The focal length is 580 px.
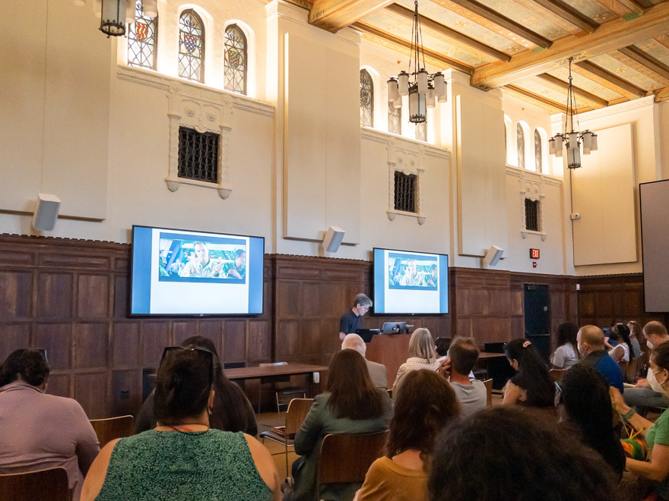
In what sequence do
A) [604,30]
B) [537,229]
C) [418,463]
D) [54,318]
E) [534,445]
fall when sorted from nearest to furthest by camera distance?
[534,445] → [418,463] → [54,318] → [604,30] → [537,229]

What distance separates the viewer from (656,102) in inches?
490

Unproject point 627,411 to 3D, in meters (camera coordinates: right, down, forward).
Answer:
(1.65, 0.91, 3.18)

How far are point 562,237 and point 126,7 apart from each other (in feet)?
37.3

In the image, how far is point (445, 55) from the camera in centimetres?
1072

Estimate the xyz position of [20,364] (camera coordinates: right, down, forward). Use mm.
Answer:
(-1443, 528, 2684)

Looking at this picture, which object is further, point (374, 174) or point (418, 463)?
point (374, 174)

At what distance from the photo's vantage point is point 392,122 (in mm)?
10484

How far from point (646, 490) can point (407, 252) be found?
7.31m

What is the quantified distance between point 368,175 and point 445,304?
2.78 meters

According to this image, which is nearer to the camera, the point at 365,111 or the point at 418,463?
the point at 418,463

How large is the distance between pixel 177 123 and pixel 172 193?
95 cm

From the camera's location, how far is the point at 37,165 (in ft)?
21.3

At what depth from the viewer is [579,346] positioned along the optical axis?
4314mm

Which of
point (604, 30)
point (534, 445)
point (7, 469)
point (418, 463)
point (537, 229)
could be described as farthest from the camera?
point (537, 229)

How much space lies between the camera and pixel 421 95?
6996 mm

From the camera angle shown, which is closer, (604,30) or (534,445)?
(534,445)

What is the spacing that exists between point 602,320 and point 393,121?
6849 millimetres

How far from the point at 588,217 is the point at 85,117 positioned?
36.3 ft

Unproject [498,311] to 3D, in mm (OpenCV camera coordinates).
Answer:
(3310, 1237, 11514)

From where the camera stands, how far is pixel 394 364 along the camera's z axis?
755 cm

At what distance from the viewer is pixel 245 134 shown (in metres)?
8.30

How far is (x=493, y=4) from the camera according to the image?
29.8 feet
